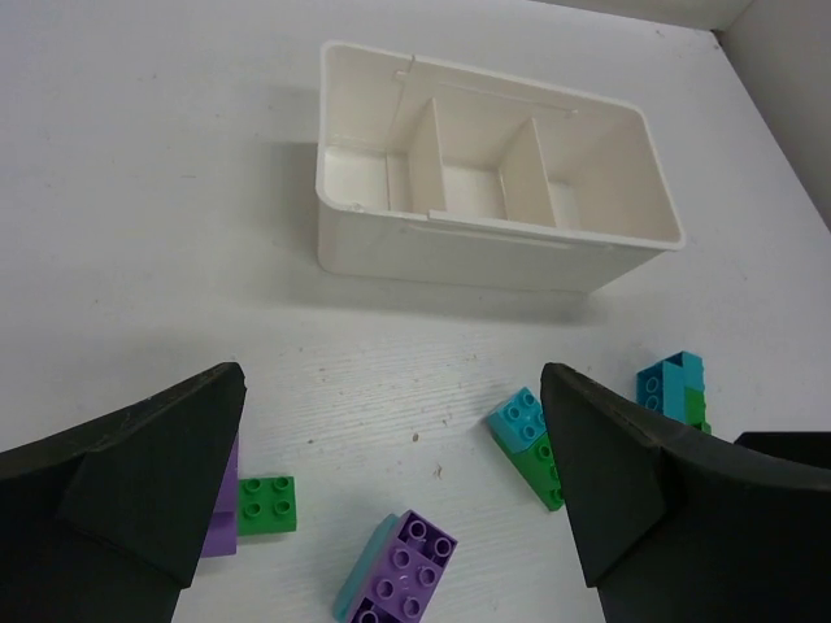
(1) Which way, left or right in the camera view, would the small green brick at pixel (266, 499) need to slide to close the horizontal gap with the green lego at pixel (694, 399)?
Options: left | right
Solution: right
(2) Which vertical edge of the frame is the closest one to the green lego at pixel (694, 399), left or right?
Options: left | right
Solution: right
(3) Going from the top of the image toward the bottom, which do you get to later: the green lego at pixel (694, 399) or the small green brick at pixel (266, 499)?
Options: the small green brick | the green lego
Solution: the small green brick
